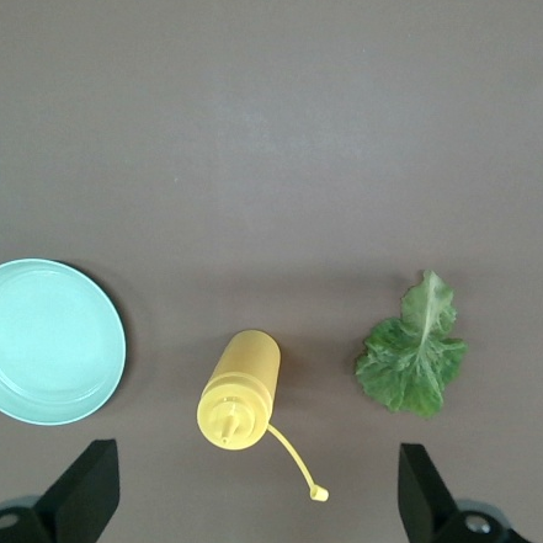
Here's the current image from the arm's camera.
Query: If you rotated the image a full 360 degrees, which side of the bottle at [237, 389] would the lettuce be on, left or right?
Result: right
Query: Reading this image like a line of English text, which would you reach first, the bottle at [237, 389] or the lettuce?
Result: the bottle
